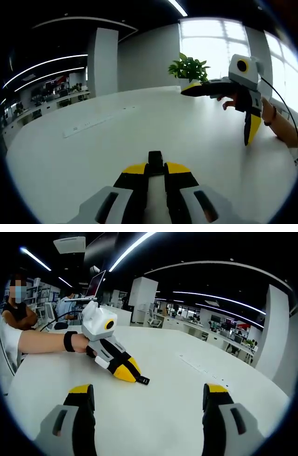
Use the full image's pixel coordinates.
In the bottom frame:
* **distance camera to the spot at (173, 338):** 0.638 meters
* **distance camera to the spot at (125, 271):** 3.759 meters
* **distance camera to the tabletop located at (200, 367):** 0.327 meters
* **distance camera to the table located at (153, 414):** 0.136 meters
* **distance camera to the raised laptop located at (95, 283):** 0.630 meters
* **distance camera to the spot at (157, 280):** 4.414 meters
